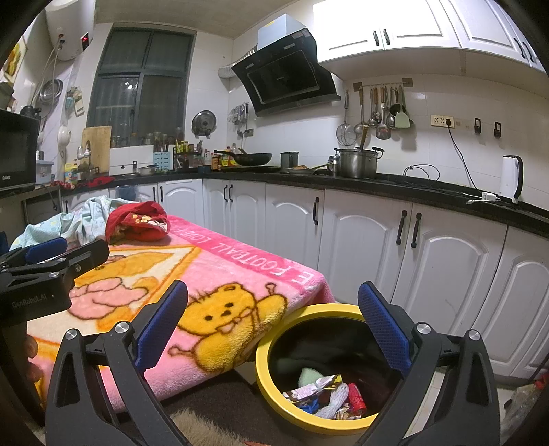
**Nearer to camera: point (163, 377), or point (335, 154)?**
point (163, 377)

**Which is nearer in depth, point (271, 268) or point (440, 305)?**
point (271, 268)

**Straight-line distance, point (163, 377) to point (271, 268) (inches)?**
12.6

